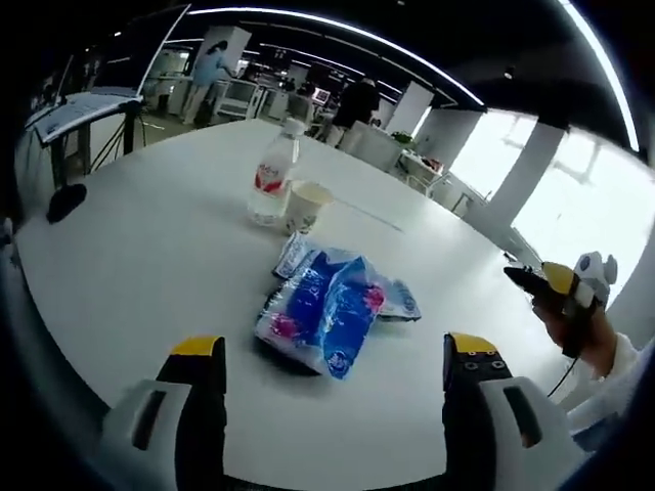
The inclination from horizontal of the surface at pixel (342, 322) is 16°.
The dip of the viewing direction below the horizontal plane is 35°.
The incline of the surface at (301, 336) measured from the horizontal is 57°.
